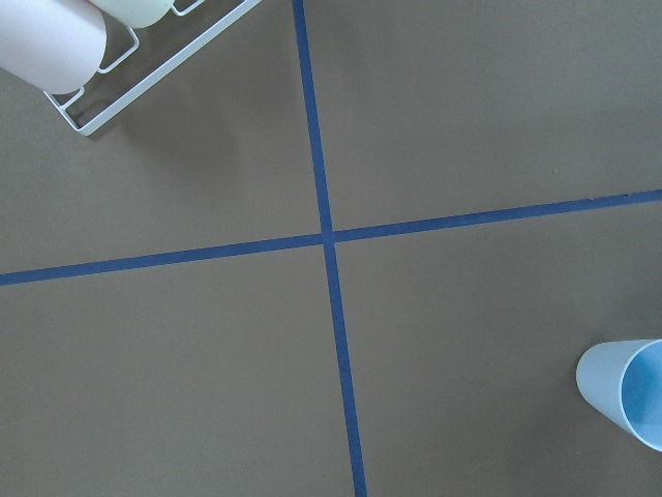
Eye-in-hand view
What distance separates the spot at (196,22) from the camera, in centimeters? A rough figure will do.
around 44 centimeters
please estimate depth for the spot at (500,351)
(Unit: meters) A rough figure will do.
around 0.41 meters
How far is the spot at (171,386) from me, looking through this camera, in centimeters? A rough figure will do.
around 42 centimeters
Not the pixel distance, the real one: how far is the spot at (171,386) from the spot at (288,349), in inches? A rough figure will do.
around 4 inches
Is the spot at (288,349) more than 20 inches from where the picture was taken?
nope
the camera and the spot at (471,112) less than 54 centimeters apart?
yep
